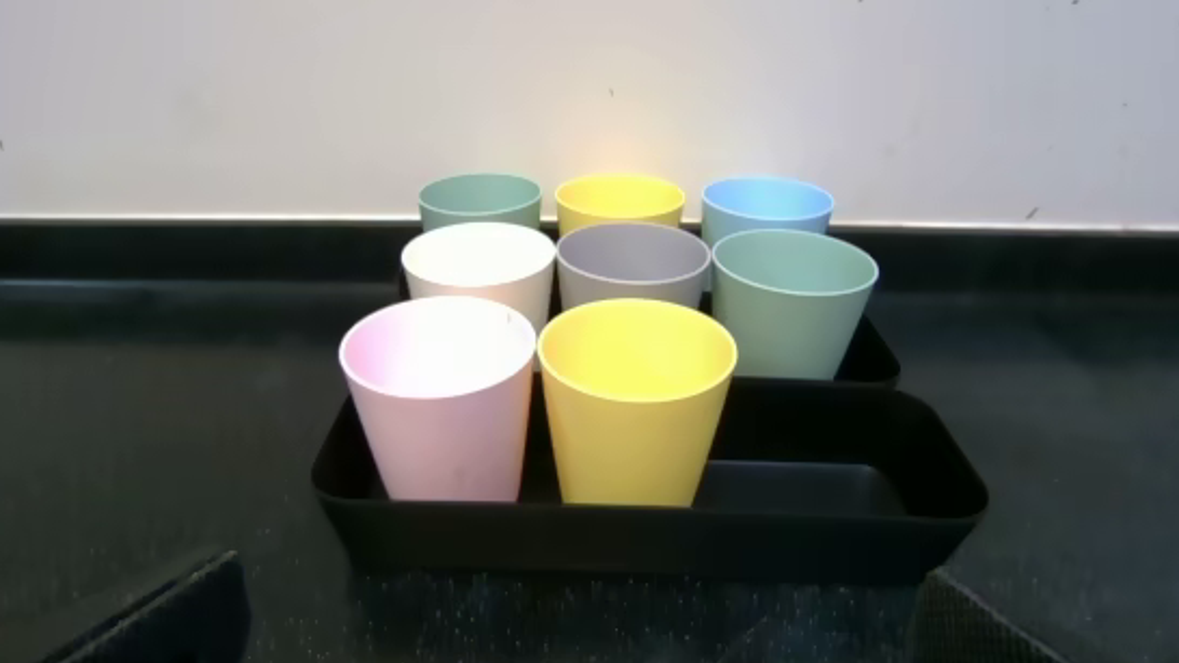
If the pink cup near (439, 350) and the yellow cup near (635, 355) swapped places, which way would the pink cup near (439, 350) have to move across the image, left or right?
right
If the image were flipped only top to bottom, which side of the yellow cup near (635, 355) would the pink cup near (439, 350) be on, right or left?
left
